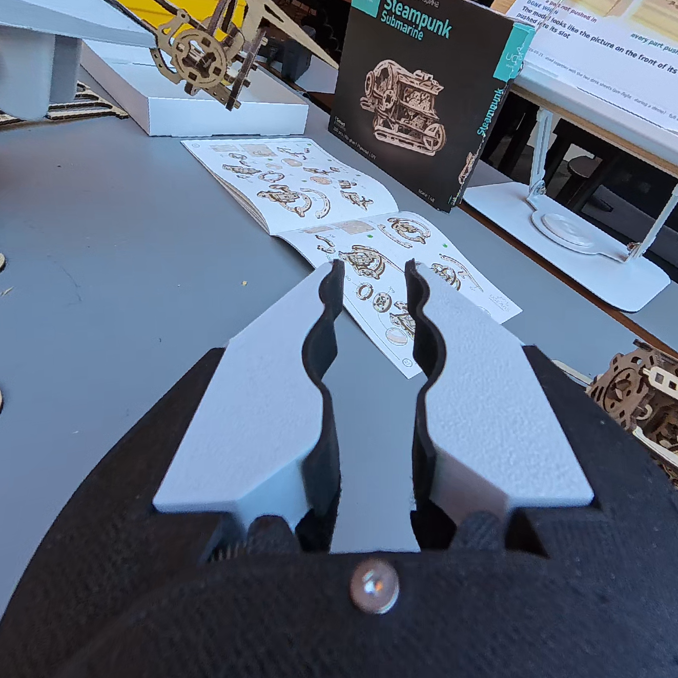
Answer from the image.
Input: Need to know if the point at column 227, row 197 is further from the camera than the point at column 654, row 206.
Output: no
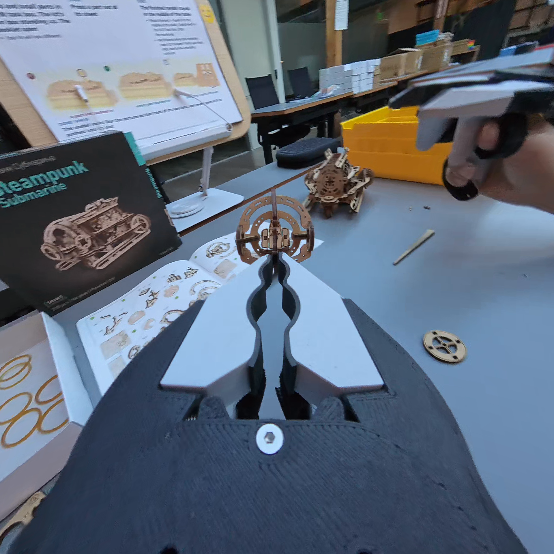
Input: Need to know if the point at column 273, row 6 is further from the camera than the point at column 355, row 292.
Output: yes
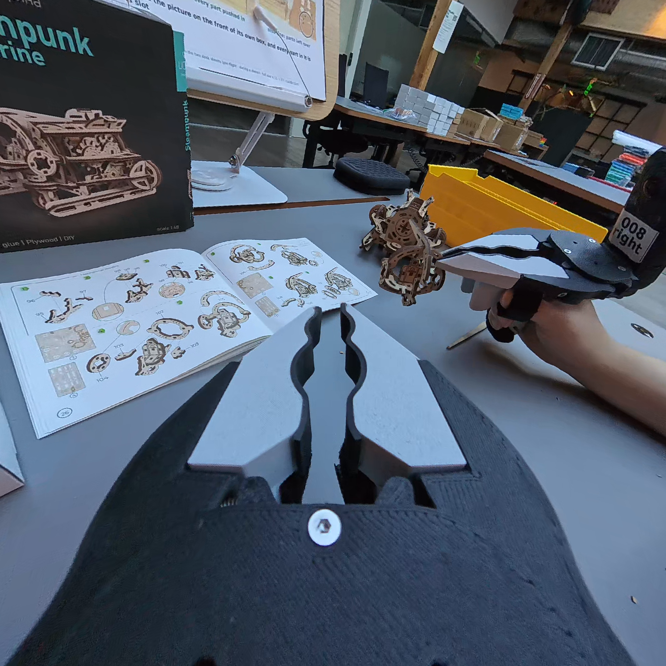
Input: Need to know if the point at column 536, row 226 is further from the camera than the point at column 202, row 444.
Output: yes
